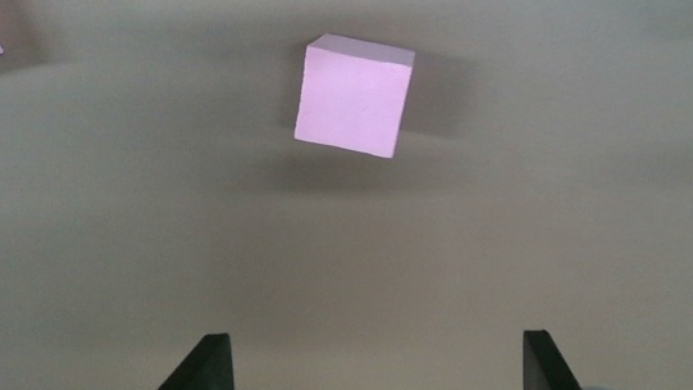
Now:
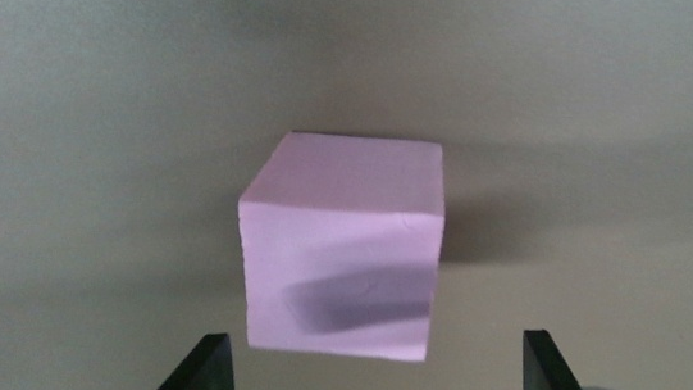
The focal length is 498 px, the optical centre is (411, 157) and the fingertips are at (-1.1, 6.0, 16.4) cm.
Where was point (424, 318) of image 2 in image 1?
[394, 128]
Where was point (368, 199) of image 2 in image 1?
[372, 57]
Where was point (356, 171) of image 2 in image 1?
[366, 49]
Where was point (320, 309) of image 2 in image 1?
[338, 116]
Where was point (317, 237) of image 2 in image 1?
[343, 71]
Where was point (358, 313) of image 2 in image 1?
[358, 121]
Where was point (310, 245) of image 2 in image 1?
[339, 75]
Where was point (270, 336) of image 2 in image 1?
[307, 131]
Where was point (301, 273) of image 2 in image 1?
[332, 92]
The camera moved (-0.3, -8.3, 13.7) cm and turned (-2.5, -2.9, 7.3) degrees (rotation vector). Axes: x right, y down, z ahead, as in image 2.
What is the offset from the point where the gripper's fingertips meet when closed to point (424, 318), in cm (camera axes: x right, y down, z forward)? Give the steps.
Match in image 1: (394, 128)
Lens distortion: small
Corrected for the turn = (394, 128) rotated by (2.5, 2.9, -7.3) degrees = (414, 107)
Shift in y = 107 - 318 = -211 px
Pixels from centre = 107 - 157 = -50 px
Depth = (focal length × move down - pixels from centre × move ahead) / shift = (498 × (-8.3) - (-50) × 13.7) / (-211) = (-4133.4 - (-685)) / (-211) = -3448.4 / (-211) = 16.3 cm
Right of the camera = (x - centre x) × depth / focal length = (424 - 411) × 16.3 / 498 = 0.4 cm
Down from the camera = (y - centre y) × depth / focal length = (318 - 157) × 16.3 / 498 = 5.3 cm
From the fingertips = (right, down, depth) - fingertips = (0.4, 5.3, 16.3) - (-1.1, 6.0, 16.4) = (1.5, -0.7, -0.1) cm
Would closing now pinch that exact spot? yes
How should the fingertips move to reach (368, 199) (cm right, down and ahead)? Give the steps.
Match in image 1: (372, 57)
Lens distortion: small
Corrected for the turn = (372, 57) rotated by (2.5, 2.9, -7.3) degrees = (383, 39)
Shift in y = 39 - 199 = -160 px
Pixels from centre = 39 - 157 = -118 px
Depth = (focal length × move down - pixels from centre × move ahead) / shift = (498 × (-8.3) - (-118) × 13.7) / (-160) = (-4133.4 - (-1616.6)) / (-160) = -2516.8 / (-160) = 15.7 cm
Right of the camera = (x - centre x) × depth / focal length = (368 - 411) × 15.7 / 498 = -1.4 cm
Down from the camera = (y - centre y) × depth / focal length = (199 - 157) × 15.7 / 498 = 1.3 cm
From the fingertips = (right, down, depth) - fingertips = (-1.4, 1.3, 15.7) - (-1.1, 6.0, 16.4) = (-0.3, -4.7, -0.7) cm
Would closing now pinch that exact spot? no
